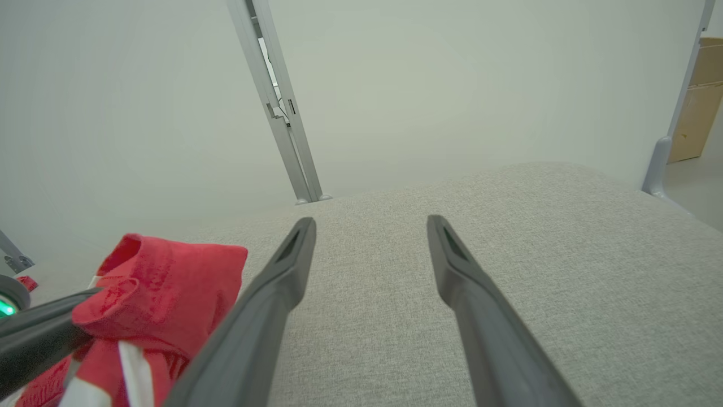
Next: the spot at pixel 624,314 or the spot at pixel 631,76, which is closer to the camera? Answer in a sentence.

It looks like the spot at pixel 624,314 is nearer.

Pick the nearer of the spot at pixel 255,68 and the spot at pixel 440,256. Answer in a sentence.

That would be the spot at pixel 440,256.

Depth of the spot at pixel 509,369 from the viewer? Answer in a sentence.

It's about 5.7 centimeters away.

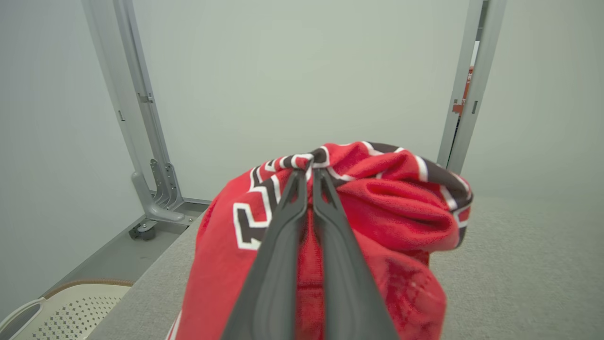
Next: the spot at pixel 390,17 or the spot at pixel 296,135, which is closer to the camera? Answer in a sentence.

It looks like the spot at pixel 390,17 is nearer.

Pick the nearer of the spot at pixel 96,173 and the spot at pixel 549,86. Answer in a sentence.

That would be the spot at pixel 549,86.

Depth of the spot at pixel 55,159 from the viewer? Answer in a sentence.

It's about 57.1 centimeters away.

